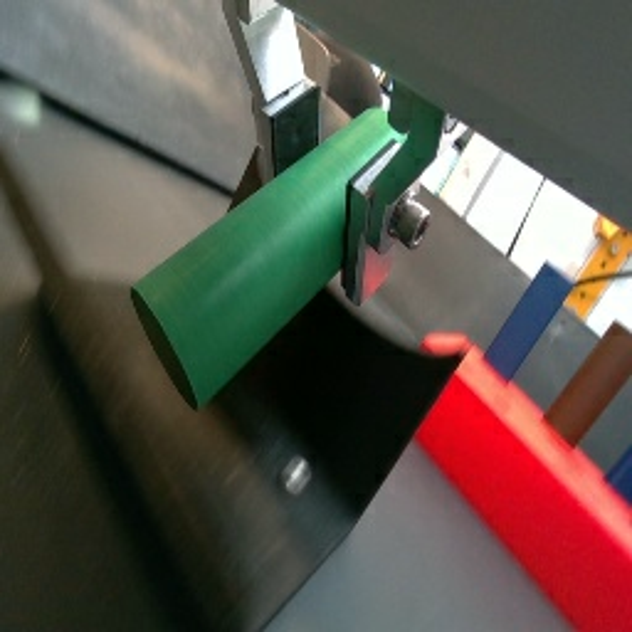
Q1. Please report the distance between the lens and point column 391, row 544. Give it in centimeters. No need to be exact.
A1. That's 17 centimeters.

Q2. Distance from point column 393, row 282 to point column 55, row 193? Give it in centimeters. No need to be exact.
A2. I get 47 centimeters.

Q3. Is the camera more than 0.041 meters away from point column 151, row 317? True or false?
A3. true

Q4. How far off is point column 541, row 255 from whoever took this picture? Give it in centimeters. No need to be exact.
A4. About 57 centimeters.

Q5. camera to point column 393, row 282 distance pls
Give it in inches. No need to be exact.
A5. Somewhere near 23 inches.

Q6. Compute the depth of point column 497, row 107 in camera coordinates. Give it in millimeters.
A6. It's about 62 millimeters away.

